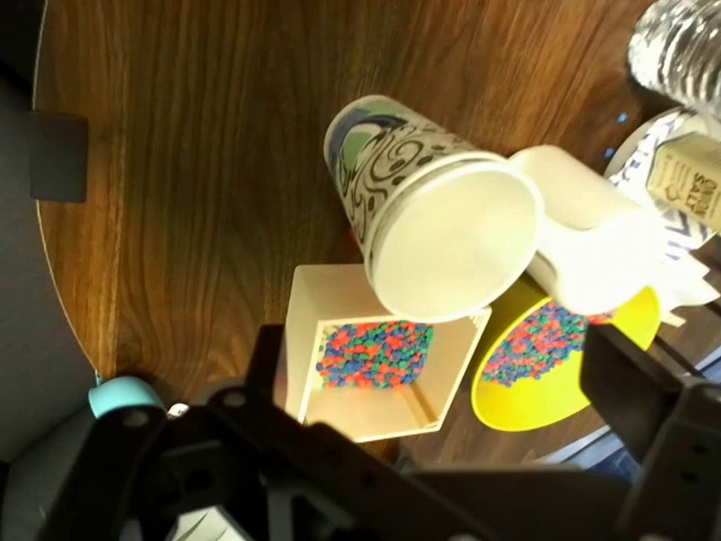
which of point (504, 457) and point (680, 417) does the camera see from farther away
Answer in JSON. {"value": "point (504, 457)"}
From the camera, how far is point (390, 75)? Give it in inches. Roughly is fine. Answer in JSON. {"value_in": 13}
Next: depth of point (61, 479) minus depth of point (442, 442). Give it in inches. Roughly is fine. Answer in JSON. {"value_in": 23}
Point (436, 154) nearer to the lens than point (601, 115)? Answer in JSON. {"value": true}
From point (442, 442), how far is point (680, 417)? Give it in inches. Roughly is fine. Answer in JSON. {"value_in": 21}
